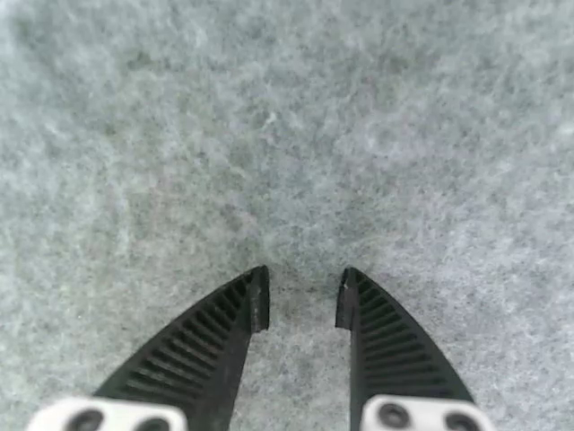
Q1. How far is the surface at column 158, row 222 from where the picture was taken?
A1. Approx. 109 mm

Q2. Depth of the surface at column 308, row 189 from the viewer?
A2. Approx. 107 mm

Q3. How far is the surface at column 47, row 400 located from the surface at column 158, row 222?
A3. Approx. 65 mm

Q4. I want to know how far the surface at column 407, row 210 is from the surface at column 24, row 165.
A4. Approx. 100 mm

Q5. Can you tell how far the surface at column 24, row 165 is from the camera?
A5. Approx. 104 mm

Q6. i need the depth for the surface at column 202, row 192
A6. Approx. 107 mm

